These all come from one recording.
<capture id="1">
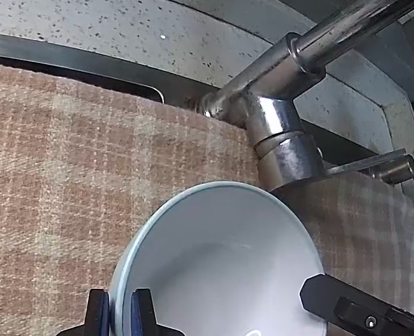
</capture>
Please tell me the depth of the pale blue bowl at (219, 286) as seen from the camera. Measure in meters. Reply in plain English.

Roughly 0.168m.

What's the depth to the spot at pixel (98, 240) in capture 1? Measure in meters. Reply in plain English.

Approximately 0.168m.

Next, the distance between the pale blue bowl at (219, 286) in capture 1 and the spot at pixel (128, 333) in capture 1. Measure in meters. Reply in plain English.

I get 0.068m.

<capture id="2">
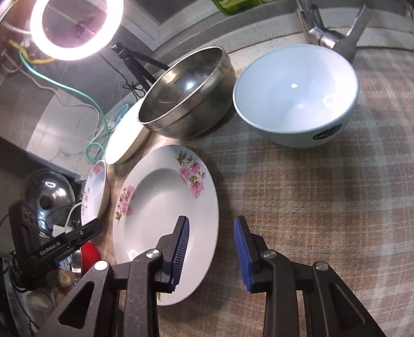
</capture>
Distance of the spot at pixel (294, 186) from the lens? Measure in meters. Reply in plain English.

The spot at pixel (294, 186) sits about 0.149m away.

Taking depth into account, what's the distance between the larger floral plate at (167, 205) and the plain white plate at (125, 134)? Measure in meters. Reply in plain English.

Best guess: 0.296m.

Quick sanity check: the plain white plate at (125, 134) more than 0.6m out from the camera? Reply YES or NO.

NO.

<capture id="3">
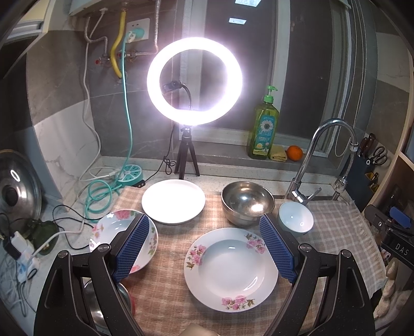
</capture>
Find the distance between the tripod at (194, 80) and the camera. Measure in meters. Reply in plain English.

It's roughly 0.552m from the lens.

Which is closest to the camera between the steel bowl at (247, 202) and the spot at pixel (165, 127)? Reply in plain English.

Looks like the steel bowl at (247, 202).

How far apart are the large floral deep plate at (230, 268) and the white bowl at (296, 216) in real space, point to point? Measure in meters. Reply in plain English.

It comes to 0.225m.

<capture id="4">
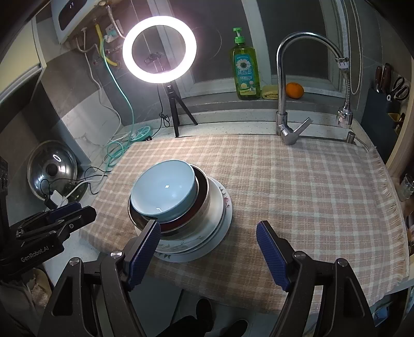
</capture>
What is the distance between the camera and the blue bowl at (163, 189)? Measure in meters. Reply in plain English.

The depth is 0.245m.

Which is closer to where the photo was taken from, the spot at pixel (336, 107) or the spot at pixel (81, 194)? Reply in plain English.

The spot at pixel (336, 107) is the nearer one.

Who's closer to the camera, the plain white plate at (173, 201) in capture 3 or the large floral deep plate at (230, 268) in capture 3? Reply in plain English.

The closer one is the large floral deep plate.

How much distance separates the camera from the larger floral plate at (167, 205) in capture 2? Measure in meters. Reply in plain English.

About 0.222m from the camera.

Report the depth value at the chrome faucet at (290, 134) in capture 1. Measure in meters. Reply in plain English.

Maybe 0.224m.

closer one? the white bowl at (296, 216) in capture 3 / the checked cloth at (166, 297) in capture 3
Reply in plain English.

The checked cloth, by the look of it.

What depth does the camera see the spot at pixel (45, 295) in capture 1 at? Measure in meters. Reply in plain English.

I'd estimate 0.144m.

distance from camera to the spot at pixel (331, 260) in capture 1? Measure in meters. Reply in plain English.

Close to 0.269m.

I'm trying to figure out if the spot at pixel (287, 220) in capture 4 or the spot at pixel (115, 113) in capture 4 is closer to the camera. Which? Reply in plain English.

The nearer one is the spot at pixel (287, 220) in capture 4.

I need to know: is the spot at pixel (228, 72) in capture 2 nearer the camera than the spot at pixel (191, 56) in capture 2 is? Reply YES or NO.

YES.

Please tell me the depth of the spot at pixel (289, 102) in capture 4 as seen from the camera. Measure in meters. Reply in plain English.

The camera is 0.479m from the spot at pixel (289, 102) in capture 4.

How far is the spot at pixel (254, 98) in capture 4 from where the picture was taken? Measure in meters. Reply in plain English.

I'd estimate 0.522m.

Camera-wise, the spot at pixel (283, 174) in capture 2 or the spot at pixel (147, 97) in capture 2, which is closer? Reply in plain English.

It's the spot at pixel (283, 174) in capture 2.

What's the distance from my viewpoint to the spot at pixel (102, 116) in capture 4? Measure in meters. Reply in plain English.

Estimated at 0.639m.

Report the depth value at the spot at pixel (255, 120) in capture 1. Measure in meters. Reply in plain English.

The spot at pixel (255, 120) in capture 1 sits about 0.232m away.

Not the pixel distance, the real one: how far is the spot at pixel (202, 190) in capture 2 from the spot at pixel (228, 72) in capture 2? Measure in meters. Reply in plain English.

About 0.148m apart.

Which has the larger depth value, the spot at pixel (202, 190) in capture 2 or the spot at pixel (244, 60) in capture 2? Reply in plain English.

The spot at pixel (244, 60) in capture 2 is deeper.

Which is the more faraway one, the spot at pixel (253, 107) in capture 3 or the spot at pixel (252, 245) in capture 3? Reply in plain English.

The more distant is the spot at pixel (253, 107) in capture 3.

